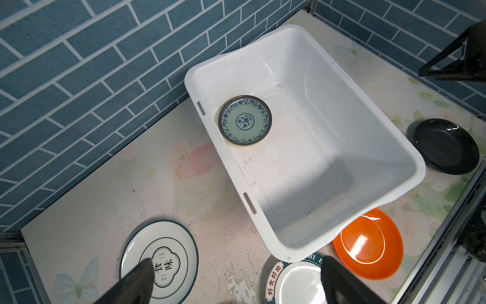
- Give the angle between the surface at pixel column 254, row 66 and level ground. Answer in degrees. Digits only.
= 84
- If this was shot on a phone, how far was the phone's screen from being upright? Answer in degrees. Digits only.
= 66
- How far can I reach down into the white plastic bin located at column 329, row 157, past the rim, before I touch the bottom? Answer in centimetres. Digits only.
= 14.3
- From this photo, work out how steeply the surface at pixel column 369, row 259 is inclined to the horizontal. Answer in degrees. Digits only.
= 3
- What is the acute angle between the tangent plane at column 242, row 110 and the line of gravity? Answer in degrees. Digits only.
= 80
